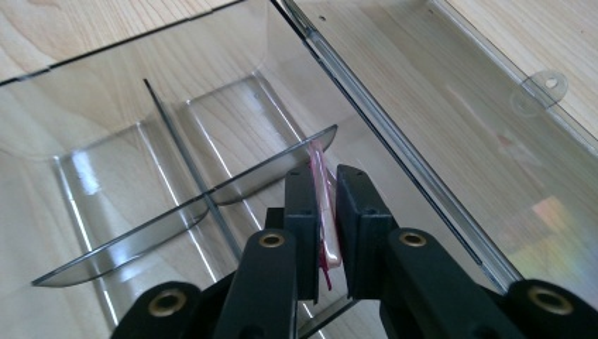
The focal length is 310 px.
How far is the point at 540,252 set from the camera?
140mm

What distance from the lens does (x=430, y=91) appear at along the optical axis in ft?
0.560

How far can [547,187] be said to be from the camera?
15.3 cm

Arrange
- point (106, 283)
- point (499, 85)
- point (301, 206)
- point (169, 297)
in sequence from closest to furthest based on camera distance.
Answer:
point (169, 297)
point (301, 206)
point (106, 283)
point (499, 85)

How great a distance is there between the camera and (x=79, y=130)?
0.137m

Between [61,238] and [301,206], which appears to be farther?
[61,238]

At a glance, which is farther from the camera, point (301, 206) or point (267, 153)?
point (267, 153)

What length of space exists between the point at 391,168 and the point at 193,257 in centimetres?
9.8

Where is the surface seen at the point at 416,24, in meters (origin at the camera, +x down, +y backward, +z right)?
(-0.090, -0.190, 0.074)

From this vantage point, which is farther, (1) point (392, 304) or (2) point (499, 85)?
(2) point (499, 85)

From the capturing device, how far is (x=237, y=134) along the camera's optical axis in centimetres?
15.1

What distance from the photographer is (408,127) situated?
160mm

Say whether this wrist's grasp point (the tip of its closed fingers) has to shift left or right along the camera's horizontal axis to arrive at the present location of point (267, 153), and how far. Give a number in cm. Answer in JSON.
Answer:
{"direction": "left", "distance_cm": 2.4}

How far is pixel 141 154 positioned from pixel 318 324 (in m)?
0.108

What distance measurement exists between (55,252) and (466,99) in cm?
21.2

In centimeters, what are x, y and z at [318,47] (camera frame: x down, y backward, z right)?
(-5.6, -14.0, 0.9)

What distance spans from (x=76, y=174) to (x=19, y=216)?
2.7 cm

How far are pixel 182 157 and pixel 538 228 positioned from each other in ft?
0.562

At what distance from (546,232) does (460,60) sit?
0.104m

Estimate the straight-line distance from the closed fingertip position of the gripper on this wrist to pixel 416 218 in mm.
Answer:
55

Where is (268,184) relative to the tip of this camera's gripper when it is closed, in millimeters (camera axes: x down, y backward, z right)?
(0, -28, -22)

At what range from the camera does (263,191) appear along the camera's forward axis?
13.9cm

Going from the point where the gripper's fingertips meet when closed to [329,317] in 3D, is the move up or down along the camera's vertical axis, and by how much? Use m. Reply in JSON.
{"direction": "down", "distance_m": 0.052}

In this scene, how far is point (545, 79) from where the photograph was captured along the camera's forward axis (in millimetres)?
171

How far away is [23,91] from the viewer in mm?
106

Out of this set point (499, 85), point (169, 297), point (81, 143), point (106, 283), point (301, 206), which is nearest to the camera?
point (169, 297)

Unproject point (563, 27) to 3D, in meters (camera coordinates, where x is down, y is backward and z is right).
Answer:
(-0.092, -0.199, 0.172)
